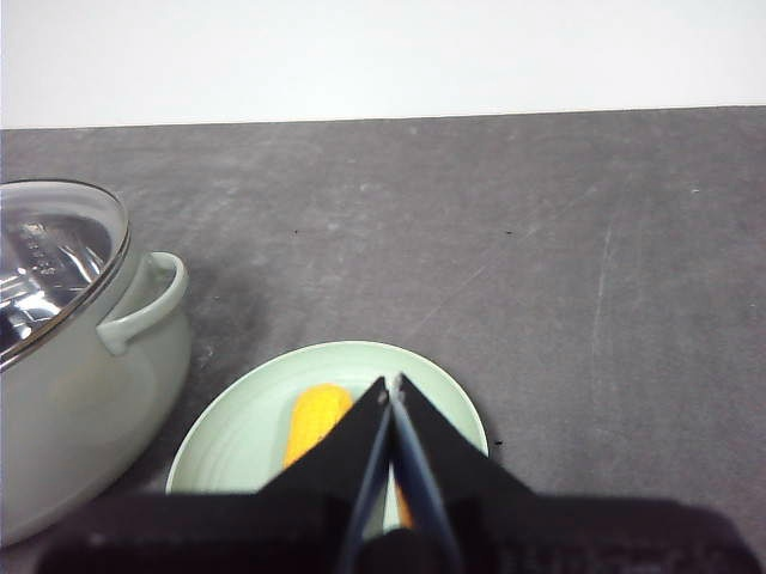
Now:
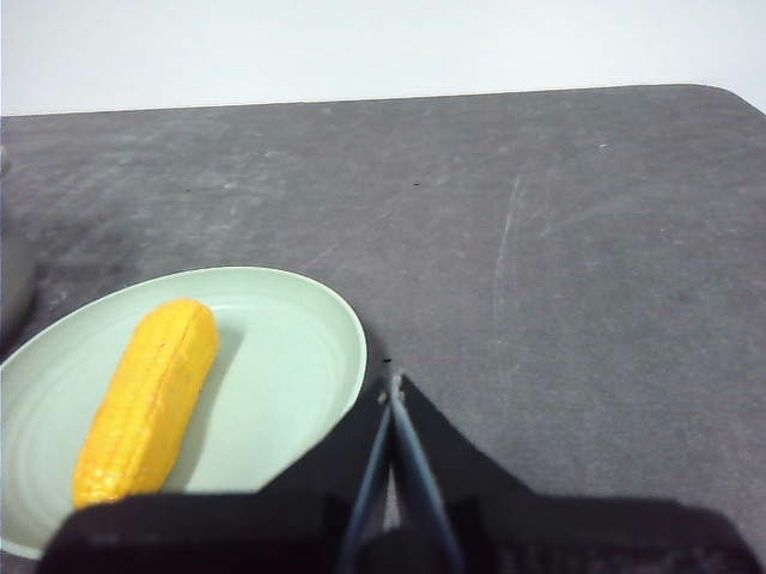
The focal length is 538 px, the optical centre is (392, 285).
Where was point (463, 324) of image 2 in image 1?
[565, 407]
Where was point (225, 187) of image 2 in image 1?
[329, 228]
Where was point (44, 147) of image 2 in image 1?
[156, 170]
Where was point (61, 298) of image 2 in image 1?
[208, 354]
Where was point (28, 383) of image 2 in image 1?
[205, 451]
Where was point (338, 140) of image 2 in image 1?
[427, 171]
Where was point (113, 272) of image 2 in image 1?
[247, 327]
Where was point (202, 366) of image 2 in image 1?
hidden
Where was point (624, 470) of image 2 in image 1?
hidden
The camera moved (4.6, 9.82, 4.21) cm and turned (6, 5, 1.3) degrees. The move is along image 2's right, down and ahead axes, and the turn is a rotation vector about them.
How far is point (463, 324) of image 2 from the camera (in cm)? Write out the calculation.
Match in image 1: (565, 407)
Lens distortion: small
Without the rotation = (565, 407) rotated by (-6, -5, -1.3) degrees = (522, 461)
Disparity in y = 461 - 324 = 137 px
Pixels from centre = 461 - 285 = 176 px
Depth = (focal length · move down - pixels from centre · move ahead) / disparity = (538 · 9.82 - 176 · 4.21) / 137 = (5283.16 - 740.96) / 137 = 4542.2 / 137 = 33.2 cm
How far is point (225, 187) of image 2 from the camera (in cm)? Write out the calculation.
Match in image 1: (329, 228)
Lens distortion: small
Without the rotation = (329, 228) rotated by (-6, -5, -1.3) degrees = (281, 286)
Disparity in y = 286 - 187 = 99 px
Pixels from centre = 286 - 285 = 1 px
Depth = (focal length · move down - pixels from centre · move ahead) / disparity = (538 · 9.82 - 1 · 4.21) / 99 = (5283.16 - 4.21) / 99 = 5278.95 / 99 = 53.3 cm
